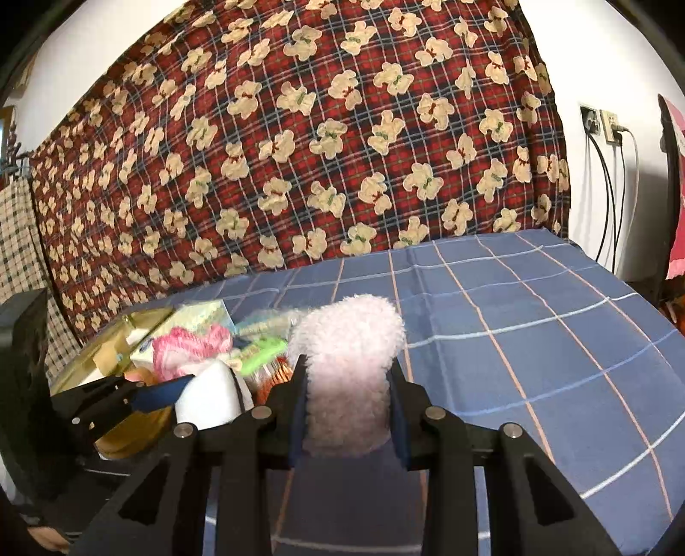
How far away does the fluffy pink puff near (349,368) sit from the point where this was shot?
~3.8 inches
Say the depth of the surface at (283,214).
~19.1 inches
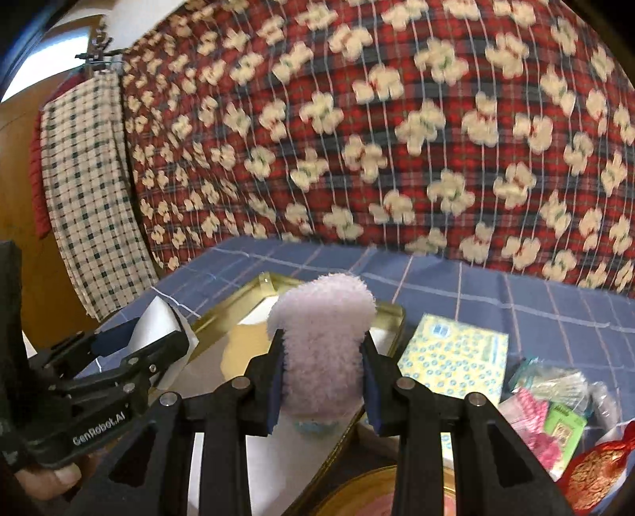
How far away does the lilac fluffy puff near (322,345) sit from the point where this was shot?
~3.7 inches
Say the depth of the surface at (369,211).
~15.8 inches
